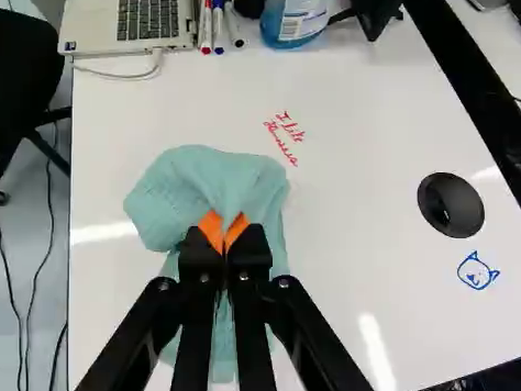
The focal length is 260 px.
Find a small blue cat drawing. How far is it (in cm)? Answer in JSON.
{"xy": [478, 272], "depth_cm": 32.0}
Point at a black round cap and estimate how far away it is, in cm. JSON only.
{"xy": [452, 207], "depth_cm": 35.0}
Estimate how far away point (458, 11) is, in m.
0.477
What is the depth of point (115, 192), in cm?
35.7
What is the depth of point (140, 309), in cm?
11.2
